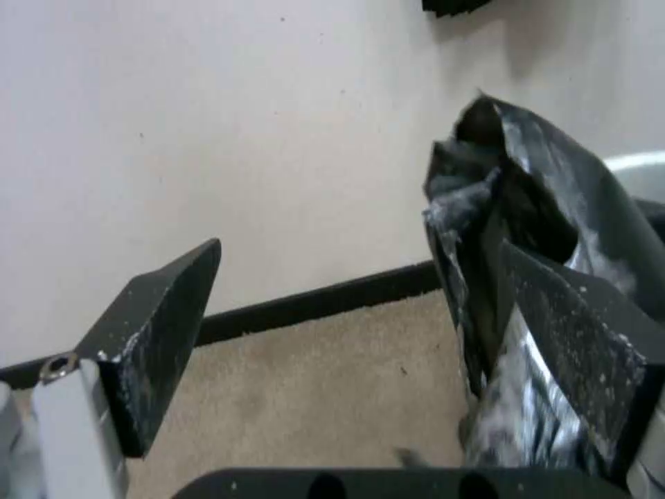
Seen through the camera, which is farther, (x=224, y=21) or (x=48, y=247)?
(x=48, y=247)

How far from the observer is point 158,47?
0.512m

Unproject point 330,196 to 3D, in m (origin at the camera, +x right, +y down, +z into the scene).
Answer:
(-0.005, -0.076, 0.621)

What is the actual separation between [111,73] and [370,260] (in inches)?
19.68

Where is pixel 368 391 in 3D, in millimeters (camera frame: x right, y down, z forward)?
(61, 178, 573)

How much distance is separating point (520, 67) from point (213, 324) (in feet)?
2.221

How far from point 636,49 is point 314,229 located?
573 millimetres

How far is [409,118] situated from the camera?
0.571 m

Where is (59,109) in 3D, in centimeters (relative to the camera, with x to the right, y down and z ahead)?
(-44.3, -17.3, 54.2)

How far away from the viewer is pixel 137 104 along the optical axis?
54.3 cm

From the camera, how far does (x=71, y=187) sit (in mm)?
596

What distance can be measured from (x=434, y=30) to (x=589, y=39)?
0.817ft

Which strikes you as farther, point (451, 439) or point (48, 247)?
point (48, 247)

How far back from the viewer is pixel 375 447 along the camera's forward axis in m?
0.510

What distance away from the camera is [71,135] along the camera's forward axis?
55.9 cm

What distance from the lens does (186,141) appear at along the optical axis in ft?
1.870

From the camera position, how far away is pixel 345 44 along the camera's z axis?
1.717 ft

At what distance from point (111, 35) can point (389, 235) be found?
51.8cm

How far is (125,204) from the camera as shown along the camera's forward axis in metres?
0.613

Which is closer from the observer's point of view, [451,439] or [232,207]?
[451,439]

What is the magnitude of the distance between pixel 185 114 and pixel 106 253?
0.930 ft
